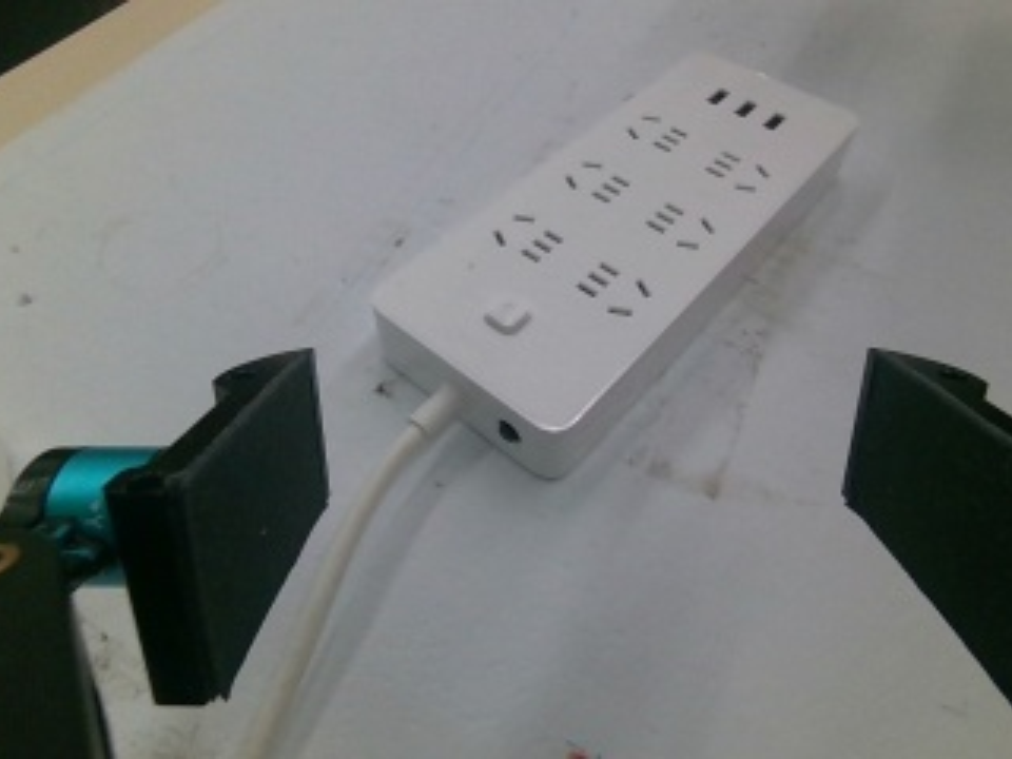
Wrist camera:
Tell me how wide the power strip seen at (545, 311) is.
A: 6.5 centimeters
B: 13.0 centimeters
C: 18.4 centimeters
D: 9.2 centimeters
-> D
